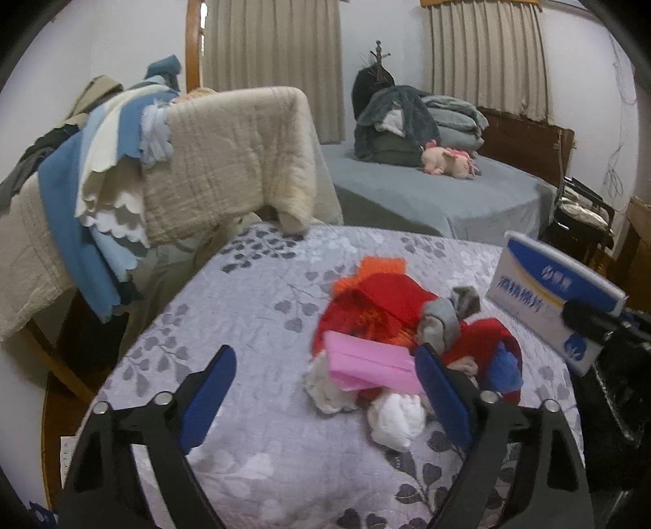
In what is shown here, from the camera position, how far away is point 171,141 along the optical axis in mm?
334

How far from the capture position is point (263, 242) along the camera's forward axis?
45.9 centimetres

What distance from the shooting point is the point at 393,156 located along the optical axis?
4.457 feet

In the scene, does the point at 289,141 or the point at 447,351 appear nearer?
the point at 447,351

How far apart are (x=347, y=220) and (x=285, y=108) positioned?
638 millimetres

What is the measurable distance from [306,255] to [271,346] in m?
0.192

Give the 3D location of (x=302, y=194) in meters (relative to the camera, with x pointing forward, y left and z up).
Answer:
(0.440, 0.042, 0.152)

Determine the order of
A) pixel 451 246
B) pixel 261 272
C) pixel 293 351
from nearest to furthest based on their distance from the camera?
pixel 293 351 < pixel 261 272 < pixel 451 246

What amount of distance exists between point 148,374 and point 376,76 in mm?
3130

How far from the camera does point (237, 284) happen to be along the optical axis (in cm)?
35.7

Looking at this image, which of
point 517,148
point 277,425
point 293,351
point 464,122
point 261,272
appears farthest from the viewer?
point 517,148

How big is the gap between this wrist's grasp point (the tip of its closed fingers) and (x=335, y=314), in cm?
12.7

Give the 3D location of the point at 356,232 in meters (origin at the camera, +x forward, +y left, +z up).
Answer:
(0.465, -0.059, 0.084)

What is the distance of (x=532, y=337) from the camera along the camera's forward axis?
0.786 feet

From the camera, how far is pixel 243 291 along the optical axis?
0.345 m

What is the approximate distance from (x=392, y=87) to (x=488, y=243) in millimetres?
1132

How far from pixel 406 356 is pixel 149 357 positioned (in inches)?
11.45

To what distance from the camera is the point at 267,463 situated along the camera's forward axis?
161 millimetres

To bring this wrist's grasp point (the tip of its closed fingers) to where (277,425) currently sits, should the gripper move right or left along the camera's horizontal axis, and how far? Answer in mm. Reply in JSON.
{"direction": "left", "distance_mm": 42}

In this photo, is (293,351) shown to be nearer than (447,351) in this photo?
No

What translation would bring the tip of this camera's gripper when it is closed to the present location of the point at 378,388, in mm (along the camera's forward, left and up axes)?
(56, -44, -56)

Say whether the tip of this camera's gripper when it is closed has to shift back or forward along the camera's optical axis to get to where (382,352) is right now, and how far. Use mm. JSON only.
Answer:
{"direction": "forward", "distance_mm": 49}

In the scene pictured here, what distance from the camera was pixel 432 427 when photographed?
0.179 m

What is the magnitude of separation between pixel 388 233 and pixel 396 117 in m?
1.132

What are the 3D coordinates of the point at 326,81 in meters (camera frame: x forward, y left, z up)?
(2.052, -0.019, 2.073)

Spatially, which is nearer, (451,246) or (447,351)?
(447,351)

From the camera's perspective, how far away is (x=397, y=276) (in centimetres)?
28.1
